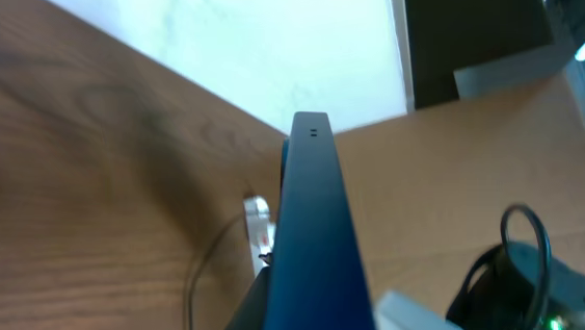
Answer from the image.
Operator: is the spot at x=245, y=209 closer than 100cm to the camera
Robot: yes
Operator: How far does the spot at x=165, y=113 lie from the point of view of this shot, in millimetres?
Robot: 518
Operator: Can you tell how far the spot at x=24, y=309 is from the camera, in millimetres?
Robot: 290
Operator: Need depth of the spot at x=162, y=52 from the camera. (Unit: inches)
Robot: 20.0
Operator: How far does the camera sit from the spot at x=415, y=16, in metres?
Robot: 0.685
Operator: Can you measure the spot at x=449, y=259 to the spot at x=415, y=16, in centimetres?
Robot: 64.0
